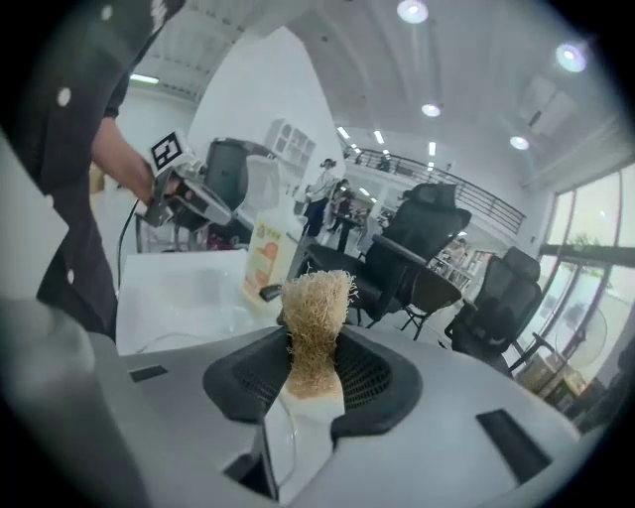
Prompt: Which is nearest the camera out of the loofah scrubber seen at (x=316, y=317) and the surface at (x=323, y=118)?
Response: the loofah scrubber seen at (x=316, y=317)

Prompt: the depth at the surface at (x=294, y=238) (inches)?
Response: roughly 11.8 inches

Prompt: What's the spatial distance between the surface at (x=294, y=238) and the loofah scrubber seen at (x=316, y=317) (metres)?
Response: roughly 0.229 metres

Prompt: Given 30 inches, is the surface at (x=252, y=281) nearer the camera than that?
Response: yes

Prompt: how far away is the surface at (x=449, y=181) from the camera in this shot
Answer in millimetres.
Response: roughly 3918 millimetres

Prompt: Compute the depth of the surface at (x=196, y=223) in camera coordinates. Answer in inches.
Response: roughly 9.0 inches

